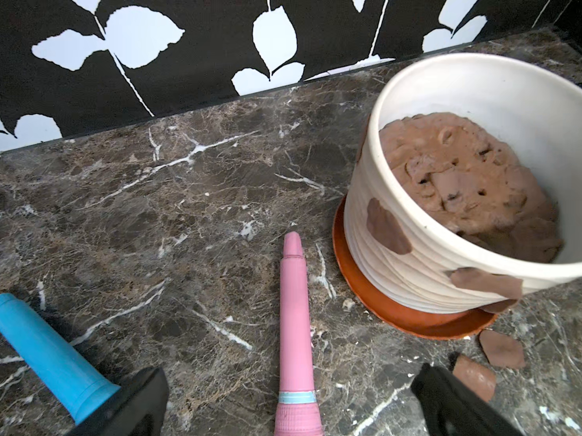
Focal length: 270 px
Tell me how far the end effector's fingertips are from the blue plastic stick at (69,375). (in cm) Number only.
28.7

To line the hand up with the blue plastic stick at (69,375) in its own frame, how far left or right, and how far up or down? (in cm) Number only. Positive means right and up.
[-21.9, -15.1]

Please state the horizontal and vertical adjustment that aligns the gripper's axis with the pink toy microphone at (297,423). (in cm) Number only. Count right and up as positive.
[0.5, -16.3]

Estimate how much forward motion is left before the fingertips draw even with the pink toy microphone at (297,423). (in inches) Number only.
2.9

